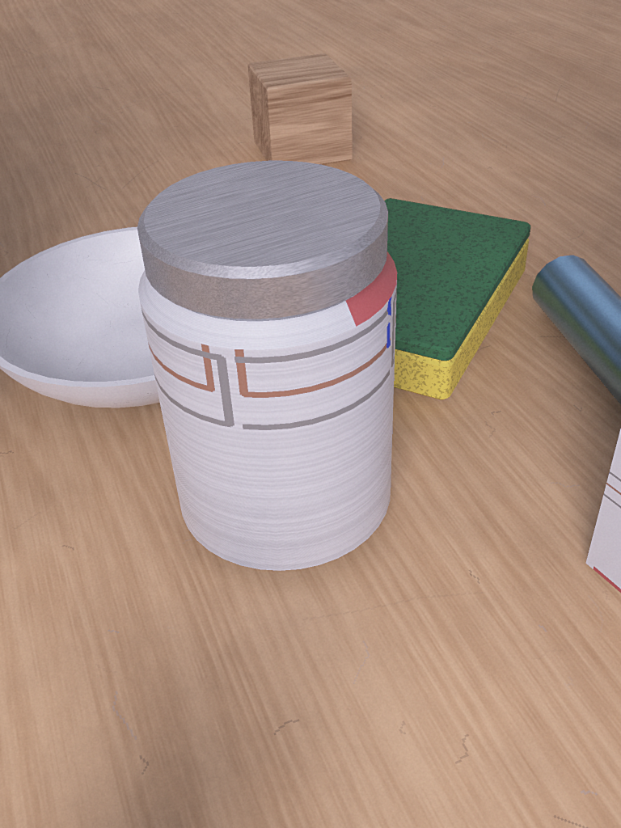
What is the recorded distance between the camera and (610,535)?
0.796ft

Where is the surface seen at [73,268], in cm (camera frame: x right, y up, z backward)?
(-10.6, 6.5, -37.1)

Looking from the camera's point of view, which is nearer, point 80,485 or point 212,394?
point 212,394

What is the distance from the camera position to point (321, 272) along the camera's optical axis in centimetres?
19.5

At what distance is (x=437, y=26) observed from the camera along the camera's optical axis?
721 mm

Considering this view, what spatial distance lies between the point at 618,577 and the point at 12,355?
23.5 cm

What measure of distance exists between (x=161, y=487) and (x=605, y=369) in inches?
6.64

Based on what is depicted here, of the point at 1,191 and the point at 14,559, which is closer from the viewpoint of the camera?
the point at 14,559

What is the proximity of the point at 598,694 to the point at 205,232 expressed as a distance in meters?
0.160

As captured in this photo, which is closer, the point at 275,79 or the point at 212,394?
the point at 212,394

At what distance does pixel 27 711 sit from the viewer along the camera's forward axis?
22.7 centimetres

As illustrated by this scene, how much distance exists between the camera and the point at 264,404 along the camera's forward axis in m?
0.212

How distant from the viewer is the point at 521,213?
17.41 inches

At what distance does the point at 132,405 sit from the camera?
1.002ft

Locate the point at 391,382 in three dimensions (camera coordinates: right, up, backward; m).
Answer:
(0.023, 0.009, -0.240)

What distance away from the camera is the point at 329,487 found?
0.236m

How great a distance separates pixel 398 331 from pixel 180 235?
0.129 m
